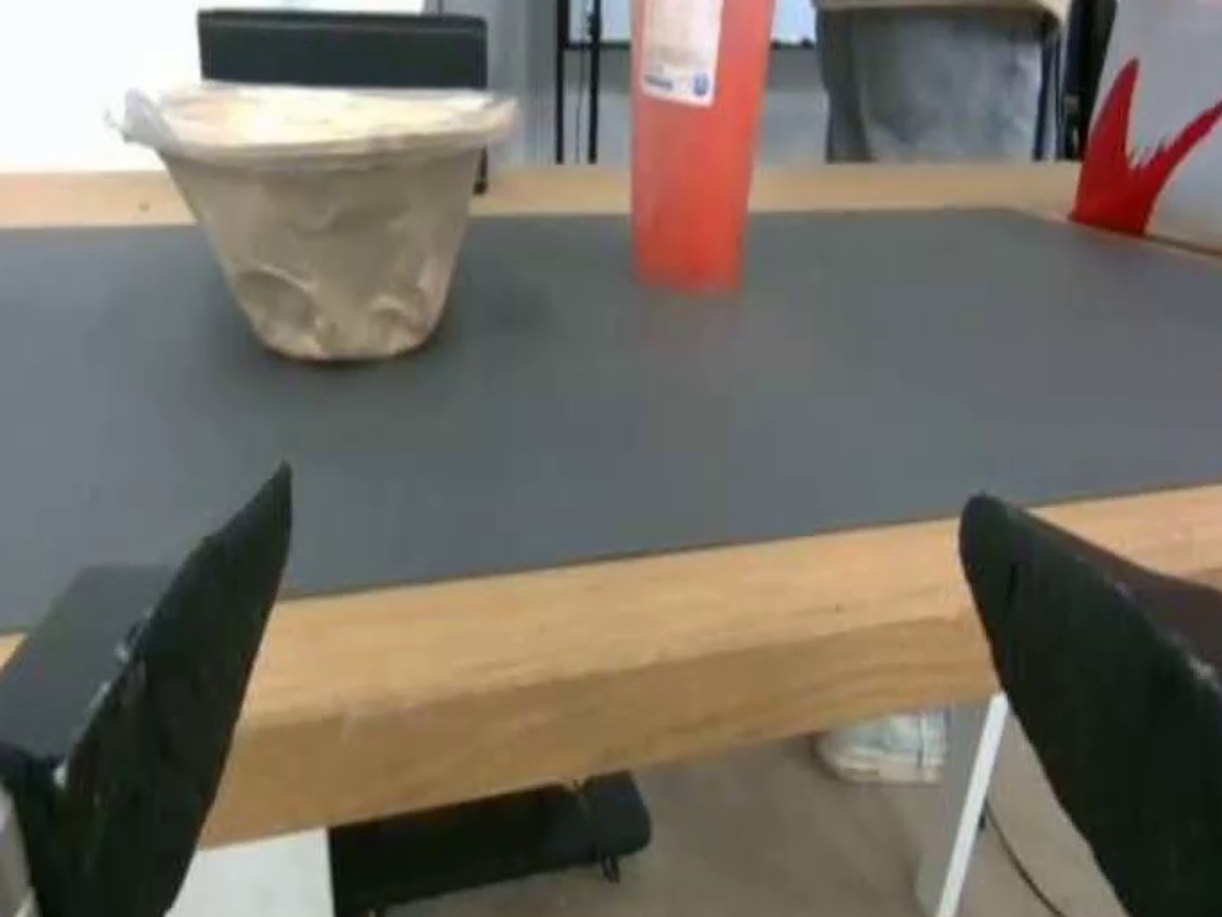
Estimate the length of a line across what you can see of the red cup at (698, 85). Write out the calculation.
Real span ~ 6.1 cm
Endpoints: (633, 85), (764, 85)
Apparent span = 764 - 633 = 131 px
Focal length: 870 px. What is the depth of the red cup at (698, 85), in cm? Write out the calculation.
Depth = focal length * real span / apparent span = 870 * 6.1 / 131 = 40.5 cm
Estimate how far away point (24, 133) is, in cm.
69.6
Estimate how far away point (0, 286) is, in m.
0.405
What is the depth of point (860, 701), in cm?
20.9
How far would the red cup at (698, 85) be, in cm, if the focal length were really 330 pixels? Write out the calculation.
Depth = focal length * real span / apparent span = 330 * 6.1 / 131 = 15.4 cm
